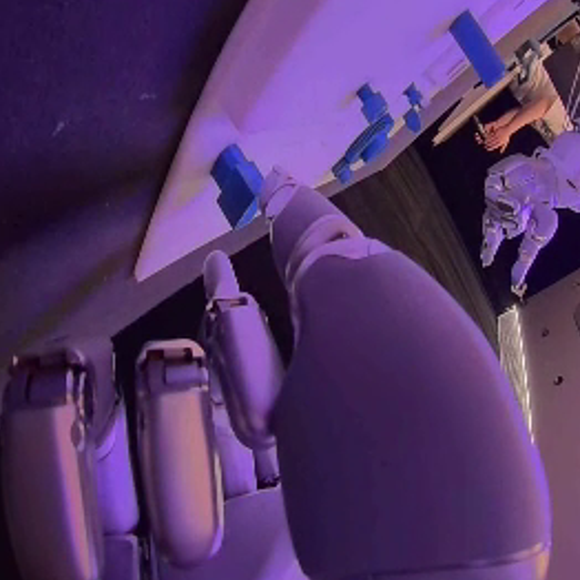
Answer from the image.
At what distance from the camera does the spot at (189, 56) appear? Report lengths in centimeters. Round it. 7
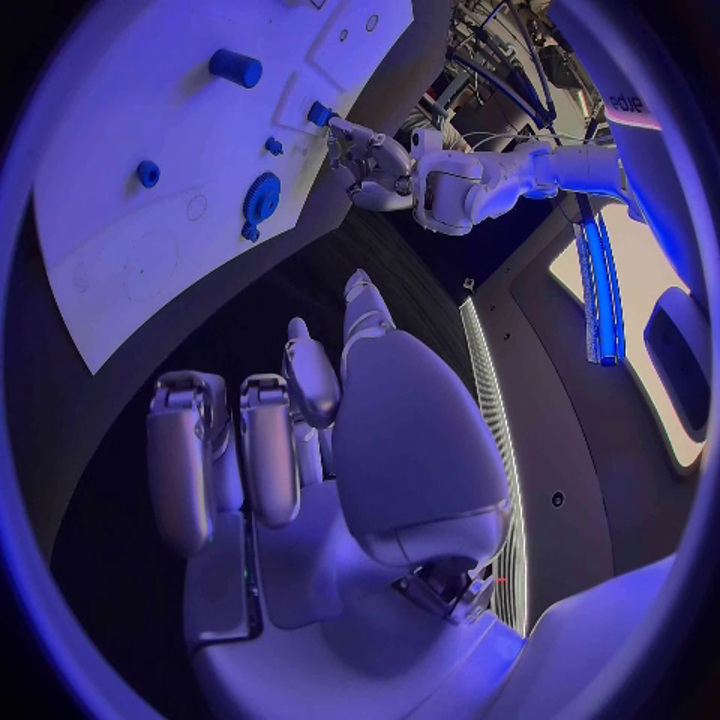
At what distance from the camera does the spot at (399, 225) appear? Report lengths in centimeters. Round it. 222
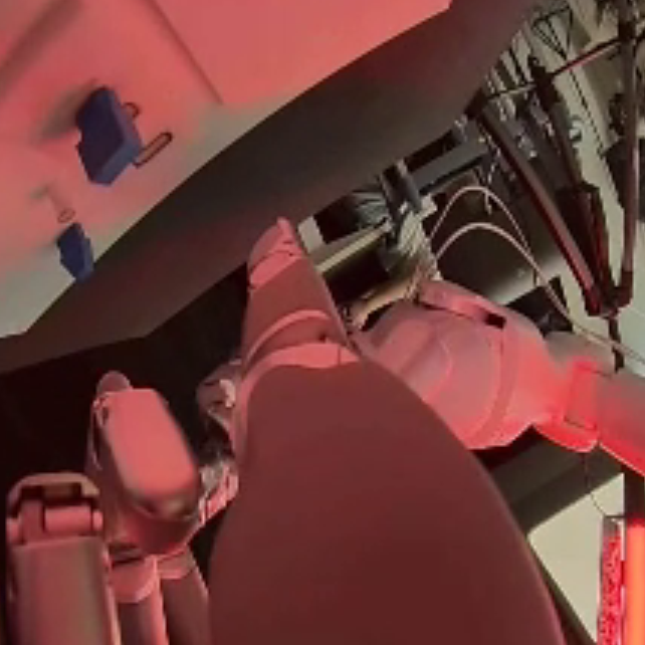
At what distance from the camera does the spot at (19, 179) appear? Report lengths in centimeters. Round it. 15
